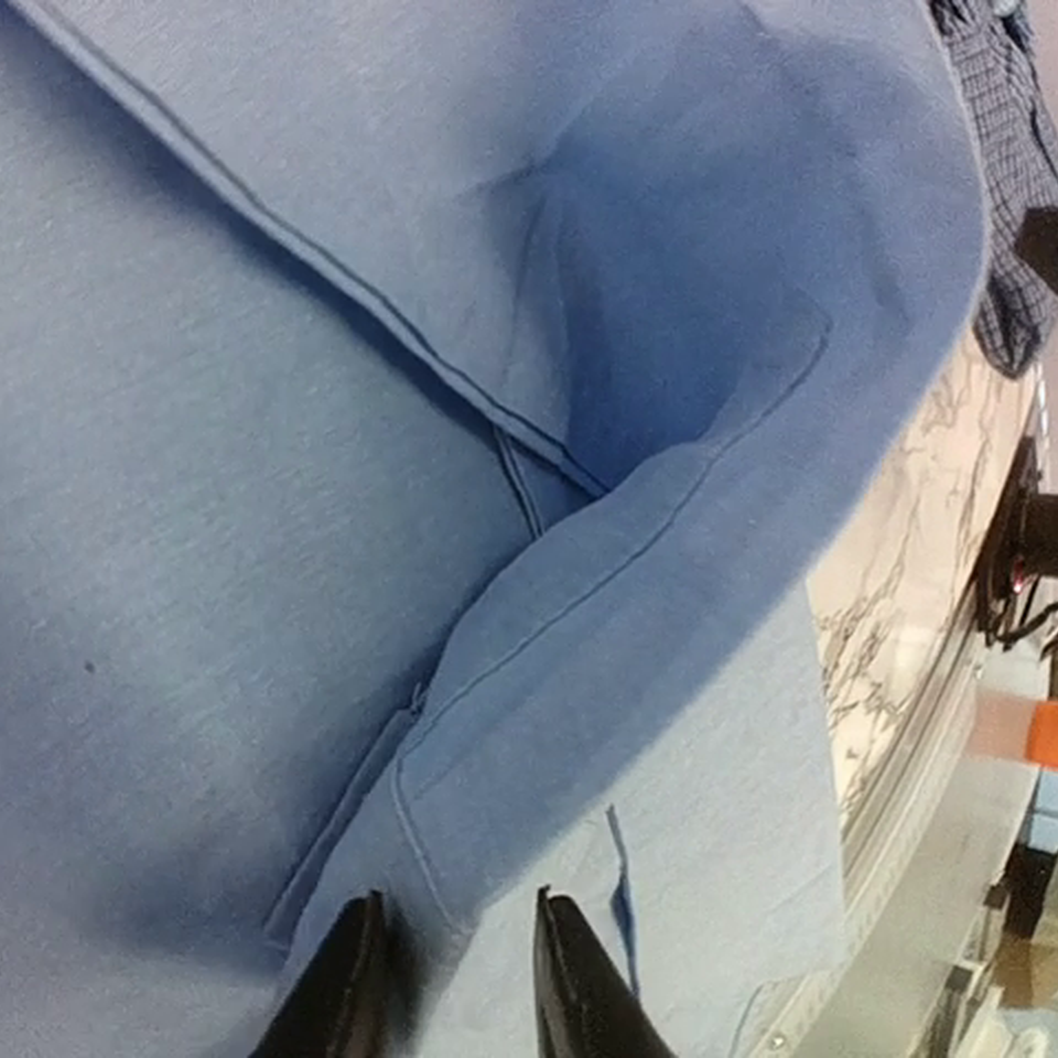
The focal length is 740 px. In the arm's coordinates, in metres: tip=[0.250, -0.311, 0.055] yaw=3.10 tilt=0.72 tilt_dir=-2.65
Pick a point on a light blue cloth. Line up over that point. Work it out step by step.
Light blue cloth: at (139, 472)
Spot straight below the gripper: (322, 824)
Offset right in the picture: about -0.028 m
Offset up in the picture: about 0.064 m
Picture right, in the arm's axes = (cos(yaw), sin(yaw)) = (cos(3.10), sin(3.10)) = (-0.999, 0.042)
Picture up, in the arm's axes = (-sin(yaw), cos(yaw)) = (-0.042, -0.999)
Move = offset right * picture right + offset up * picture up = -0.028 * (-0.999, 0.042) + 0.064 * (-0.042, -0.999) = (0.025, -0.065) m
Target = tip + move = (0.250, -0.311) + (0.025, -0.065) = (0.275, -0.376) m
Distance to move = sqrt(0.025^2 + (-0.065)^2) = 0.070 m
Already lined up (within 0.02 m)? 0.070 >= 0.02, so no
